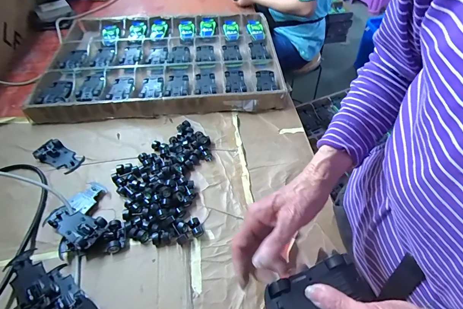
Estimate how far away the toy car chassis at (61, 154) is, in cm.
65.0
